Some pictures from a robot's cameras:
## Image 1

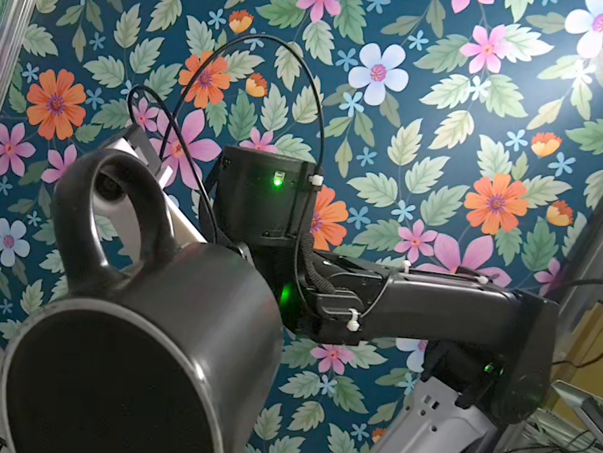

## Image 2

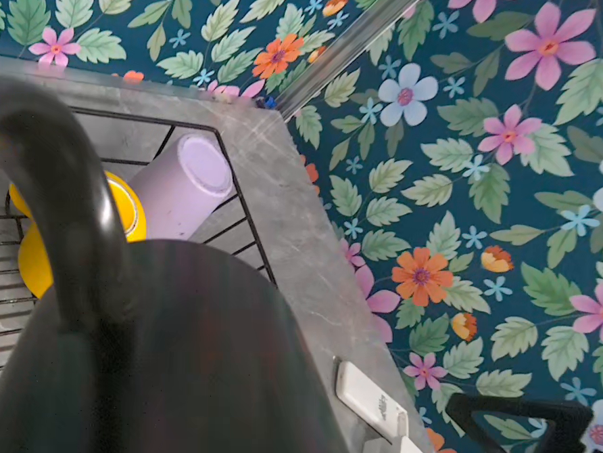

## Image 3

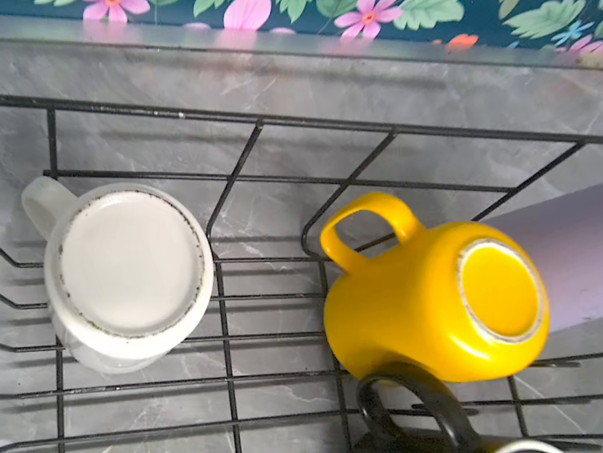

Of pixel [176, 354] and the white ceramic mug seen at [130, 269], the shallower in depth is the white ceramic mug seen at [130, 269].
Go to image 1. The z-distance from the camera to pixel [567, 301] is 81.0 centimeters.
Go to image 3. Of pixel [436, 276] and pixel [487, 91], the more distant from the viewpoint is pixel [487, 91].
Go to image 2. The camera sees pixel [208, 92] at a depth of 75.8 centimeters.
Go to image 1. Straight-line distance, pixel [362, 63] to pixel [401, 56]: 5.8 centimeters.
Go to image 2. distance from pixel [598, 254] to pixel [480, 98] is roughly 23.9 centimeters
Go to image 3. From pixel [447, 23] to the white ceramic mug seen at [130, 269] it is 44.9 centimeters.
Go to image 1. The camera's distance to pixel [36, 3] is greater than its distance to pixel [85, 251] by 61.6 centimeters.
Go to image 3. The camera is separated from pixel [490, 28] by 56.6 centimeters.
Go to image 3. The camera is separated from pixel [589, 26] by 62.1 centimeters.
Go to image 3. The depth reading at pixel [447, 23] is 53.7 centimeters.
